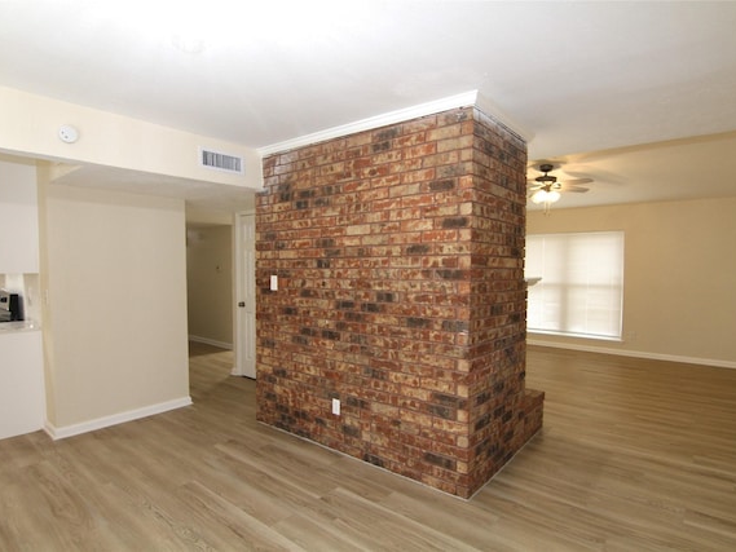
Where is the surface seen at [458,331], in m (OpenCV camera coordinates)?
(0.53, 0.32, 2.37)

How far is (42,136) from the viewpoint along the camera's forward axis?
239cm

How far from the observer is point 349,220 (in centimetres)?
288

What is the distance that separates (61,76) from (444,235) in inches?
85.6

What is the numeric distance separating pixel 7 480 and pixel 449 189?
11.2 feet

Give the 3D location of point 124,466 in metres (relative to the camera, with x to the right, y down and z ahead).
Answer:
(-1.70, 1.33, 2.93)

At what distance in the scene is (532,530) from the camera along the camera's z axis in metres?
2.17

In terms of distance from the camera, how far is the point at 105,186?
3473mm

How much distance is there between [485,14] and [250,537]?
265cm

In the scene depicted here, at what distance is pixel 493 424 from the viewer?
8.67 ft

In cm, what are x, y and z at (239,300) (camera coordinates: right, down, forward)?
(-162, 31, 526)

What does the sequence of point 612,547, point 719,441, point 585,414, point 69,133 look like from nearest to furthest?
point 612,547 < point 69,133 < point 719,441 < point 585,414

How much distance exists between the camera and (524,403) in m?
3.14

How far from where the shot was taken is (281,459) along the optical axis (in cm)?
296

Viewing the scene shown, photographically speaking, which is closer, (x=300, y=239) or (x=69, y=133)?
(x=69, y=133)

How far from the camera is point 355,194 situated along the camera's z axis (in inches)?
112

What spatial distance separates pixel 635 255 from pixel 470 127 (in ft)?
17.5

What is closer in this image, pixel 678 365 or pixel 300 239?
pixel 300 239

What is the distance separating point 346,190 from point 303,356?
1321mm

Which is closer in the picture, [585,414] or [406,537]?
[406,537]

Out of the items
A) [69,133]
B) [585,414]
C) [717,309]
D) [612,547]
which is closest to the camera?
[612,547]

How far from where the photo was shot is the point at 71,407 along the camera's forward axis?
138 inches

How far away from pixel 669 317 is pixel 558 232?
2103 millimetres
